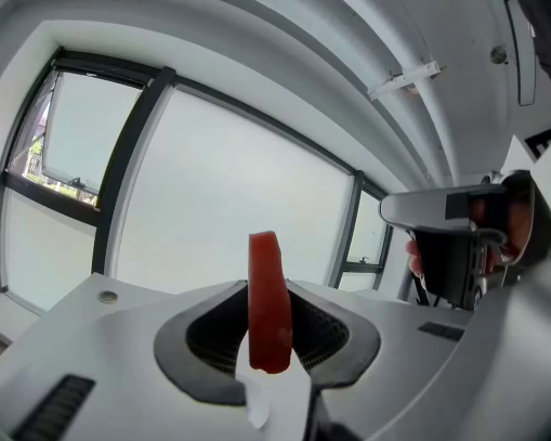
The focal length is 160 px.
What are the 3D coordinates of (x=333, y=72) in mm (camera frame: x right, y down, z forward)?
(347, -820, 680)

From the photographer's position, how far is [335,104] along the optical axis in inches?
32.11

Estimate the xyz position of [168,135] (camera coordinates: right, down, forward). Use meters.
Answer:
(-0.585, -0.453, 0.712)

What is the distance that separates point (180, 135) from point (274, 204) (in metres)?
0.71

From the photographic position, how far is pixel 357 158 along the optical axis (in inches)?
46.29

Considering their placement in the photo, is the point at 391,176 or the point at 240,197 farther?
the point at 391,176

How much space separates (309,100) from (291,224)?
2.643 feet

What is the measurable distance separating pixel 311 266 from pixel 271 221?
54.4cm

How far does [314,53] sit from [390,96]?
0.50 meters

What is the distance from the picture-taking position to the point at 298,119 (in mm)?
892

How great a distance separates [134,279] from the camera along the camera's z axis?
0.73 meters

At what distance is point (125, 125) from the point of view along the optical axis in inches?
21.10

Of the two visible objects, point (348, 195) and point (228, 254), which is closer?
point (228, 254)

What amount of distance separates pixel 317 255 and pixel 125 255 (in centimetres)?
133.8

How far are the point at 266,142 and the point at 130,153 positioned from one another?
0.80m

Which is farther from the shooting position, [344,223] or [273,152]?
[344,223]

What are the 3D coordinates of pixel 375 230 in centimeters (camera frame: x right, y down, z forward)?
(110.7, 12.6, 169.4)

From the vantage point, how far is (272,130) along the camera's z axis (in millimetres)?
998

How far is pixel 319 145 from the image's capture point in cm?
114.3

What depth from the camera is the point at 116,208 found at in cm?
59.1

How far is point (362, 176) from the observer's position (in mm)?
1375
